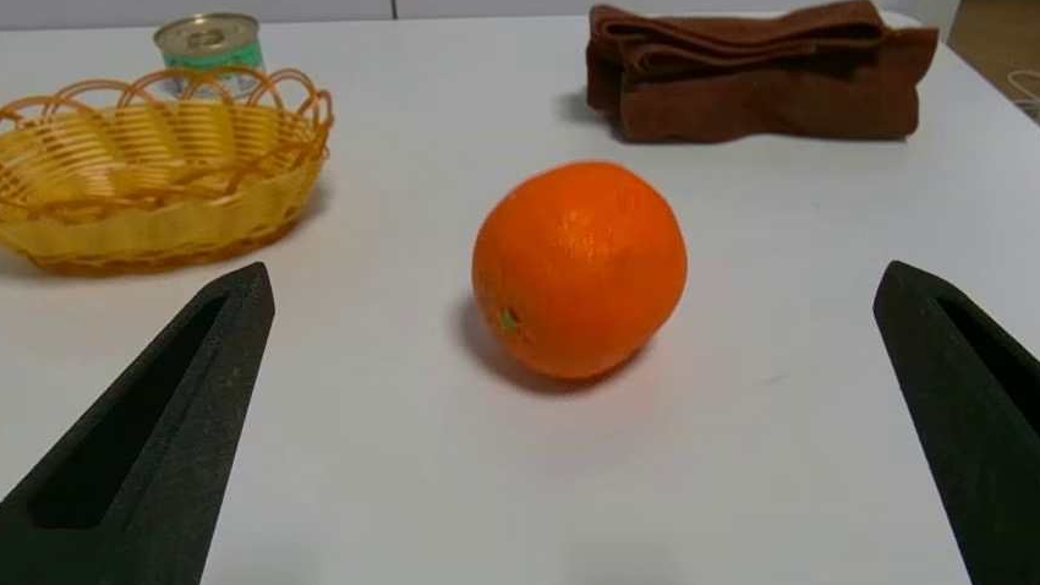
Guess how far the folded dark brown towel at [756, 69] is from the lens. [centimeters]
42.3 centimeters from the camera.
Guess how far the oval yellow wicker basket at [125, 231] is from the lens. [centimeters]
34.1 centimeters from the camera.
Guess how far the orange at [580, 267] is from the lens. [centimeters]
25.5 centimeters from the camera.
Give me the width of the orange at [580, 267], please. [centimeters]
I'd put it at 7.7 centimeters.
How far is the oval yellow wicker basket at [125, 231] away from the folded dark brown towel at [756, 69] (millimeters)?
That's roughly 324 millimeters.
